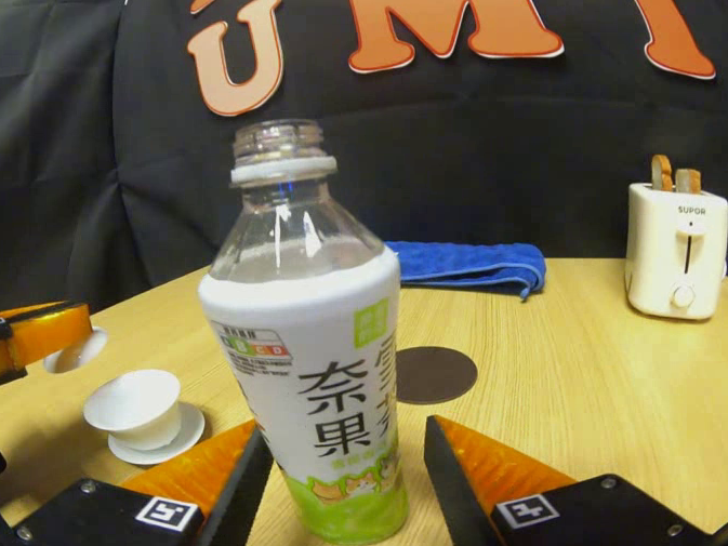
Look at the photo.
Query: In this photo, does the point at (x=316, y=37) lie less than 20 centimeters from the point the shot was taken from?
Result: No
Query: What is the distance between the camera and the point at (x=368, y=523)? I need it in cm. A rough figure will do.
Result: Around 12 centimeters.
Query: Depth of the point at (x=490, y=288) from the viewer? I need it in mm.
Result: About 432 millimeters.
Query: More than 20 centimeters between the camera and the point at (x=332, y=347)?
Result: No
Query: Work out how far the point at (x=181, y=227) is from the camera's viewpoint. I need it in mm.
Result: 761 millimeters from the camera.
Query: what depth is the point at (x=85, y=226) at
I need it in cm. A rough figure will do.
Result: I'd estimate 70 centimeters.
